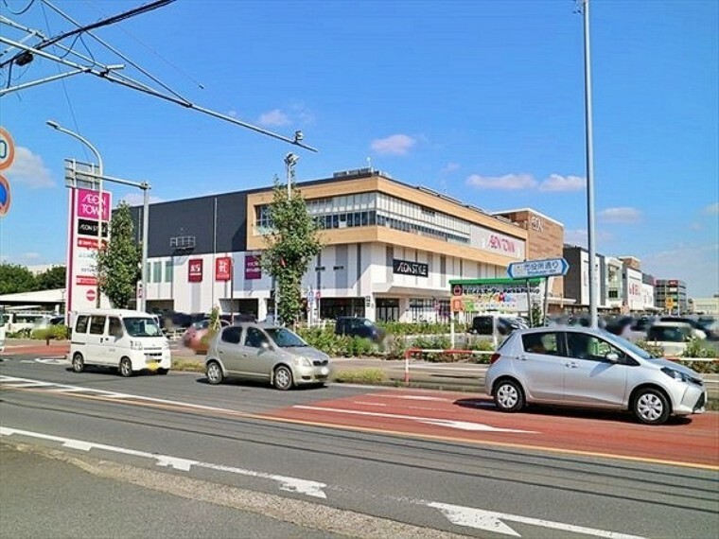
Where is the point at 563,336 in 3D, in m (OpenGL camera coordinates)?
(3.89, -1.27, -12.14)

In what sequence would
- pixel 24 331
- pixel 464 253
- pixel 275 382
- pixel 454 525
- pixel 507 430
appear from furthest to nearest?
pixel 464 253 → pixel 24 331 → pixel 275 382 → pixel 507 430 → pixel 454 525

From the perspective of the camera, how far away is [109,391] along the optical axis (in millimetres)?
16047

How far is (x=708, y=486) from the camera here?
685 centimetres

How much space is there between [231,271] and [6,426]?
60.2 m

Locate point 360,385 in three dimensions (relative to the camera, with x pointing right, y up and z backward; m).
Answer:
(0.04, -3.28, -18.00)

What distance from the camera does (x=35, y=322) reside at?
4862 cm

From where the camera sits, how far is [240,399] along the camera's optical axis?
47.6 ft

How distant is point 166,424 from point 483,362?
51.0ft

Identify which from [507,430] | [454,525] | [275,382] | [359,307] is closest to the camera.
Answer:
[454,525]

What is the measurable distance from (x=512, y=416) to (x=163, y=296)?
7085cm

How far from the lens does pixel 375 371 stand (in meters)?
19.1

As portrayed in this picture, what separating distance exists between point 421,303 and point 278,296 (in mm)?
42709

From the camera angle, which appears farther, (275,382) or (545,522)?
(275,382)

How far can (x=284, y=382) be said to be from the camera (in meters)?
16.5

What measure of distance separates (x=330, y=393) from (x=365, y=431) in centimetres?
582

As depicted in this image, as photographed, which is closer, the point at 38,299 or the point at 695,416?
the point at 695,416

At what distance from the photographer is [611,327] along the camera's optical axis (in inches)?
1036

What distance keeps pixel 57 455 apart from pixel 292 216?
66.4 feet

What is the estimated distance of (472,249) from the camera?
7875 centimetres

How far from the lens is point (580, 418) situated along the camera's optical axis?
1182cm

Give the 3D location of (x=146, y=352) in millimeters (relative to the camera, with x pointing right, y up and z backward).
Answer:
(-6882, -2670, -20516)

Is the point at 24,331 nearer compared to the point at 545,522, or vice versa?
the point at 545,522
